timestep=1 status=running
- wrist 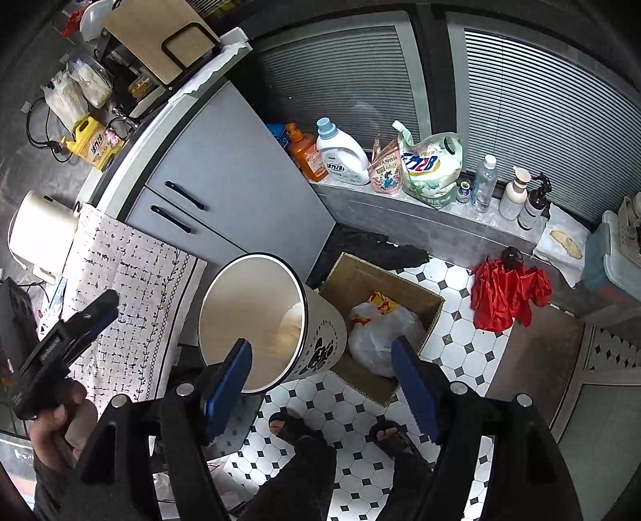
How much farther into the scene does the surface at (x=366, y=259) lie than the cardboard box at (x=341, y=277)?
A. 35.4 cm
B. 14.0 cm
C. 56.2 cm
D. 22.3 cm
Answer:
A
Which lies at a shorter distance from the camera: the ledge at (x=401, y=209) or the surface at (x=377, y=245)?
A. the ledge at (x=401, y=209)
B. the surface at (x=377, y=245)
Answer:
A
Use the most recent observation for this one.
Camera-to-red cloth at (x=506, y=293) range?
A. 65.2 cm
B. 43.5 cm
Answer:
A
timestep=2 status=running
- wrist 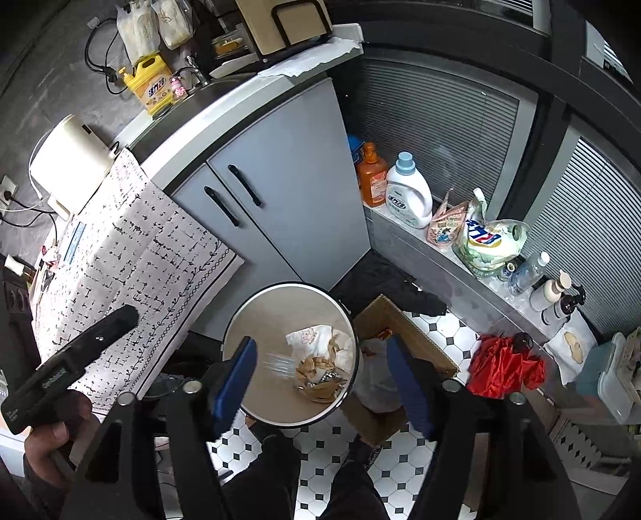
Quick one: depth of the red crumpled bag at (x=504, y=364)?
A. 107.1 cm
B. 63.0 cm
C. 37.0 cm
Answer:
B
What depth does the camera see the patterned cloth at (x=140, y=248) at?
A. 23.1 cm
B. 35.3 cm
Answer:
B
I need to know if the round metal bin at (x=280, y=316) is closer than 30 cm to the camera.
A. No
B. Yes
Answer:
A
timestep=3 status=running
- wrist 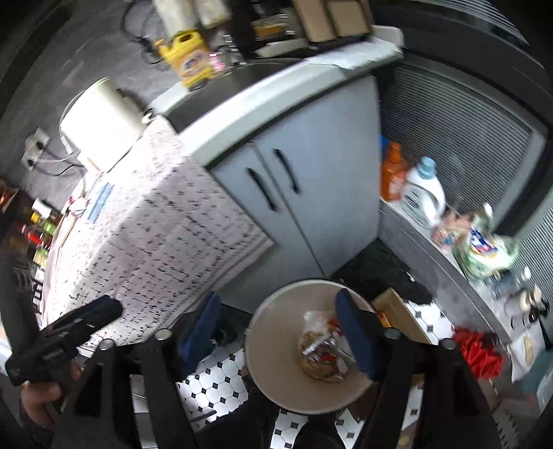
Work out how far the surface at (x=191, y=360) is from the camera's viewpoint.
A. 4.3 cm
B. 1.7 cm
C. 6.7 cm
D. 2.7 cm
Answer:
C
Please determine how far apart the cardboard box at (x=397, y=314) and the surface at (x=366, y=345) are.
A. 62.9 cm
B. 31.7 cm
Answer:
A
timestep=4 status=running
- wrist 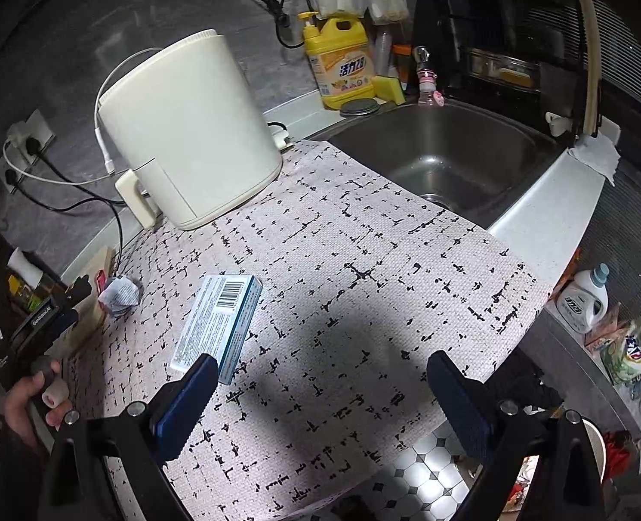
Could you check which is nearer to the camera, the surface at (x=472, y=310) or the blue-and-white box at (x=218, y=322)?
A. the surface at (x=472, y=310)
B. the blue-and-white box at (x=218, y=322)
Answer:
A
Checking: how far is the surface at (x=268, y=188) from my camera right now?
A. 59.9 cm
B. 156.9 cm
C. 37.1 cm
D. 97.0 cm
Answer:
C
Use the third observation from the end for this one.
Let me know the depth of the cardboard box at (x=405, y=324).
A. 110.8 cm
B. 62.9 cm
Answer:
B
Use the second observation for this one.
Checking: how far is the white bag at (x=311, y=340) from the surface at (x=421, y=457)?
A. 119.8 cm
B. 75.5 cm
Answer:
B
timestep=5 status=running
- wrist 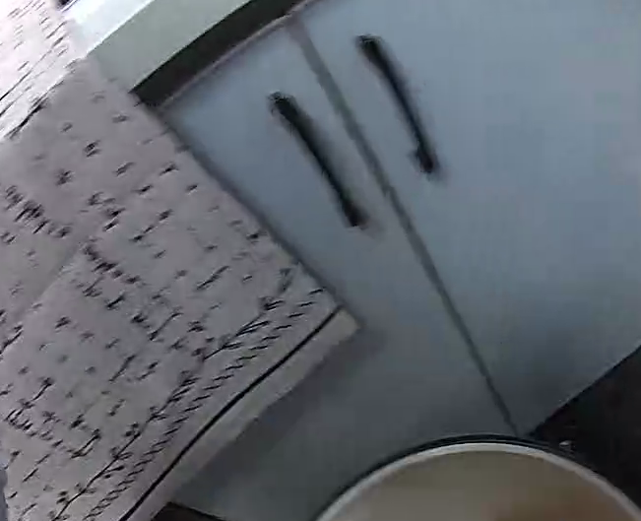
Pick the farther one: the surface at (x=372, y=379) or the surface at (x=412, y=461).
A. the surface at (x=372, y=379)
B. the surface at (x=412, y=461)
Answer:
A
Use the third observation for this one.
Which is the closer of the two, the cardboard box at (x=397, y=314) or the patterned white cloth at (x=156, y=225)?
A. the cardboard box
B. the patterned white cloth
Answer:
B
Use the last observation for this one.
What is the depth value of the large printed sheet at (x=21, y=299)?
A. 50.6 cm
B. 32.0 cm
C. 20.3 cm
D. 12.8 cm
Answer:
B
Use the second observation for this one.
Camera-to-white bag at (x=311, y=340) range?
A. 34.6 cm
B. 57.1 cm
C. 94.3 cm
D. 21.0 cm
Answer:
B
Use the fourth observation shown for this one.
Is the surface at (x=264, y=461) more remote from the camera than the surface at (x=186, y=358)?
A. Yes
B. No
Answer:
B
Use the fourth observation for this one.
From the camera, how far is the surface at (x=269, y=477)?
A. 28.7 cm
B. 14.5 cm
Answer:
B
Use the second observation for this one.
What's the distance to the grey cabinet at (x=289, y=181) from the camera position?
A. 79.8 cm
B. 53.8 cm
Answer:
B
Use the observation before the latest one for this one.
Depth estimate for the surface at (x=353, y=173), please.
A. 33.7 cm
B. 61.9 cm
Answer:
A
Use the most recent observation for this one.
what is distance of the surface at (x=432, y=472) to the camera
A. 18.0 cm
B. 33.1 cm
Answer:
B
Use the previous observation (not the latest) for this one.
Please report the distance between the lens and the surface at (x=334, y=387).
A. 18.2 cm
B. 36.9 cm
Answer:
A
